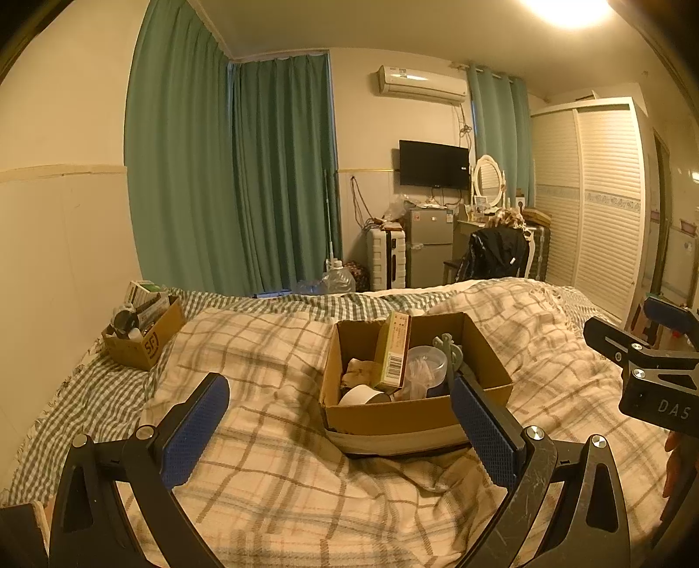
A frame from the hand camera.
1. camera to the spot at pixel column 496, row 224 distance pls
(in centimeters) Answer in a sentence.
It's 148.2 cm away.
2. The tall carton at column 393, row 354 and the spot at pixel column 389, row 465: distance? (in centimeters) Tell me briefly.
roughly 13.9 cm
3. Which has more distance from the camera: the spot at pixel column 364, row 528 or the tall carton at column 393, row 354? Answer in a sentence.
The farther one is the tall carton at column 393, row 354.
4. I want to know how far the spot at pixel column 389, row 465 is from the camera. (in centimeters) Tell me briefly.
26.6 cm from the camera.
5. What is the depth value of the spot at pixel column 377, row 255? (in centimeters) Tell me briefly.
About 209.2 cm from the camera.
